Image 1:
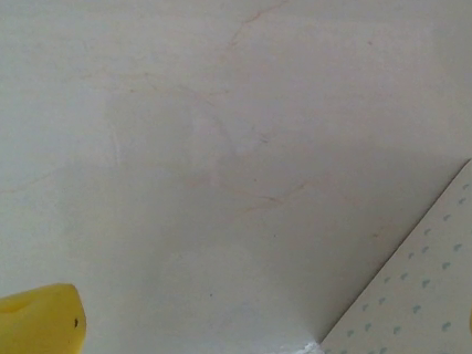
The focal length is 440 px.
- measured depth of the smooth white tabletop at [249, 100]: 172 millimetres
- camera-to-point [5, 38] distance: 154 millimetres
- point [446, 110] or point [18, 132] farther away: point [446, 110]
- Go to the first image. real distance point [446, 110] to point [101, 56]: 148 millimetres
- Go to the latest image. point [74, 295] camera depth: 98 millimetres
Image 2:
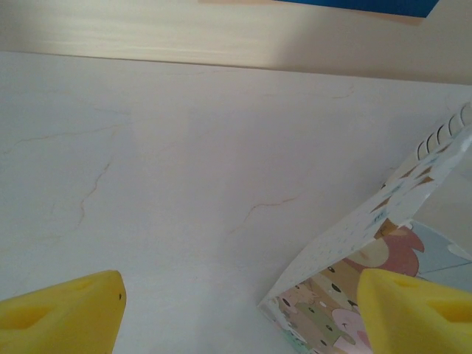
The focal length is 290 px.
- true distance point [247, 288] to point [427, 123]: 487 millimetres
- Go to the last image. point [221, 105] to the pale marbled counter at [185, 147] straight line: 110 millimetres
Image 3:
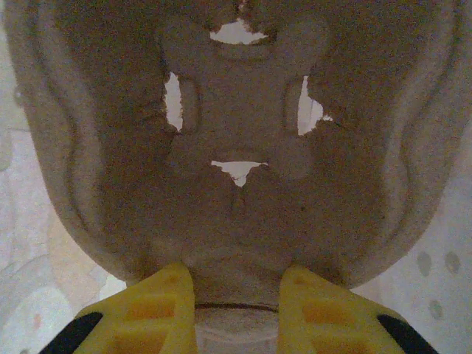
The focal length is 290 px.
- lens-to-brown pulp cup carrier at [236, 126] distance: 103 millimetres
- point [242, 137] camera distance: 105 millimetres
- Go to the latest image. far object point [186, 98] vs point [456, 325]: point [456, 325]
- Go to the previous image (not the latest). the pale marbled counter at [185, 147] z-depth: 435 millimetres
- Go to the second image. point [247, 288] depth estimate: 346 millimetres
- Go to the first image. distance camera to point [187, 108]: 169 millimetres
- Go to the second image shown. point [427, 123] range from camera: 565 millimetres
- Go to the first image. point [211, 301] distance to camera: 182 millimetres
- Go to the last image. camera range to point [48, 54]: 61 millimetres
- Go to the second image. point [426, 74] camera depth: 641 millimetres
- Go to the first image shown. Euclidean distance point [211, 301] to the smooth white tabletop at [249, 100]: 83 millimetres
